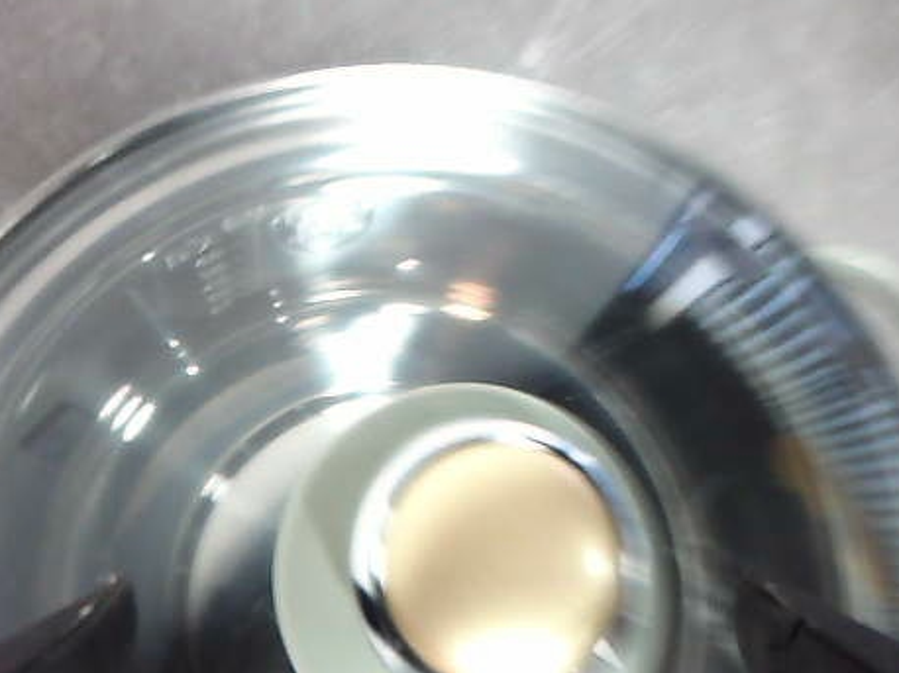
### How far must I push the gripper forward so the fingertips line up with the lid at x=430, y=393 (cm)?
4.4

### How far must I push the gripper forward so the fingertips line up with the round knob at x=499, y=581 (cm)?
0.9

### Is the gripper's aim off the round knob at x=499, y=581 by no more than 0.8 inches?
Yes

